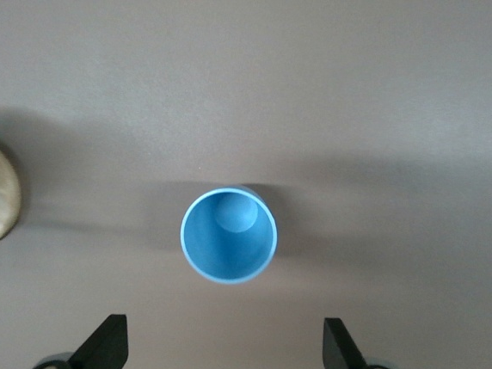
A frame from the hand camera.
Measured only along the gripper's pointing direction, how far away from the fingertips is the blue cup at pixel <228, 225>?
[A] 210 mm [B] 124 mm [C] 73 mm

A

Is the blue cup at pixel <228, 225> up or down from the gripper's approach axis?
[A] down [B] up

B

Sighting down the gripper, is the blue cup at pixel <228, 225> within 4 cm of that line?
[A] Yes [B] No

A

